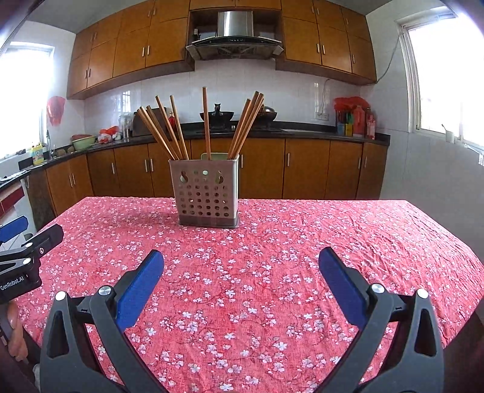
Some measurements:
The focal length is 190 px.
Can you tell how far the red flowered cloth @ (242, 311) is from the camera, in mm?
198 mm or so.

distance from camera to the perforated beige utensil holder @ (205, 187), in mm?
355 mm or so.

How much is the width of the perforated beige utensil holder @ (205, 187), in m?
Close to 0.131 m.

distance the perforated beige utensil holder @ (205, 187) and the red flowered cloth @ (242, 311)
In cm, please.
It comes to 23.4 cm.

